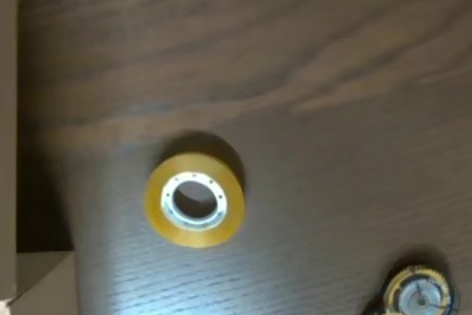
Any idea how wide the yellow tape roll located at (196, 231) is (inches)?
2.1in
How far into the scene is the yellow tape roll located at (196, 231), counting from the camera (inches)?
11.8in
